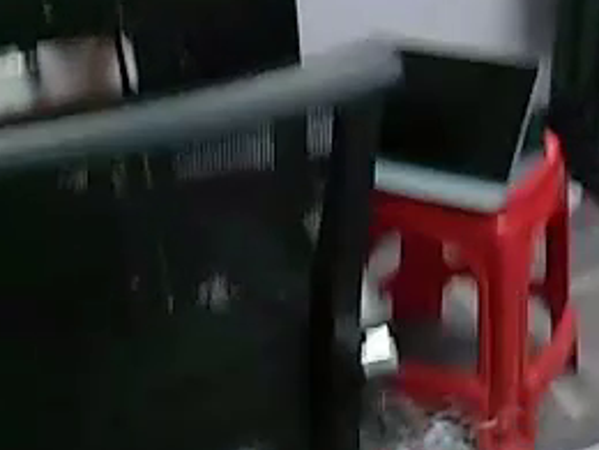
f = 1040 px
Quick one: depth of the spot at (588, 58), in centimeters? ~220.6 cm.
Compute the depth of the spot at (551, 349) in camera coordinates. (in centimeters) ~154.5 cm.
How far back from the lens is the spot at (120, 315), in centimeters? ~63.2 cm.
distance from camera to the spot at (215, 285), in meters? ~0.654 m.
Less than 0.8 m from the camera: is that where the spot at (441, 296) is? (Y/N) N.
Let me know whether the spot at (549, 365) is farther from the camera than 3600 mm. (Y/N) N.
